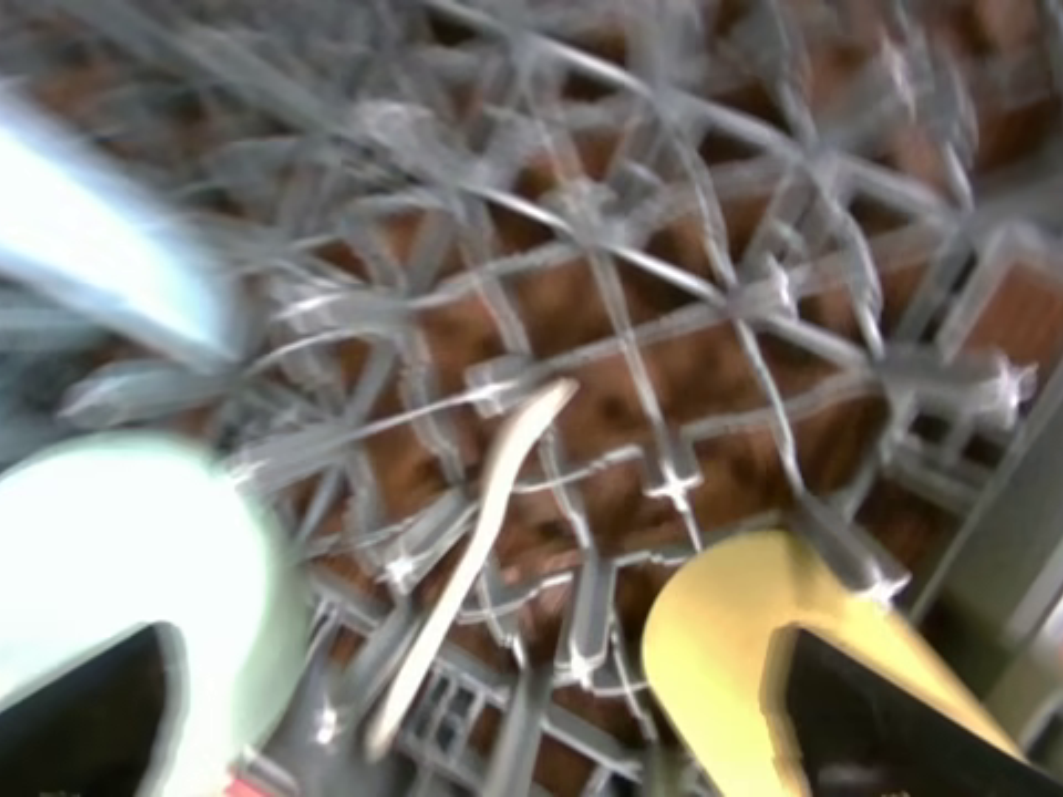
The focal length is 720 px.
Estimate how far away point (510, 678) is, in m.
0.271
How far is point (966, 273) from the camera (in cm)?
22.0
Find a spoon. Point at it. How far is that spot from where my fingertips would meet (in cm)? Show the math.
Where the fingertips would meet: at (474, 660), depth: about 9.5 cm
Spoon: at (483, 532), depth: about 24.7 cm
Ahead = object depth - fingertip depth = 24.7 - 9.5 = 15.2 cm
Right of the fingertips: about 0.3 cm
Down from the fingertips: about 1.2 cm
Straight-line distance = sqrt(ahead^2 + right^2 + down^2) = sqrt(15.2^2 + 0.3^2 + 1.2^2) = 15.3 cm
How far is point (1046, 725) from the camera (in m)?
0.171
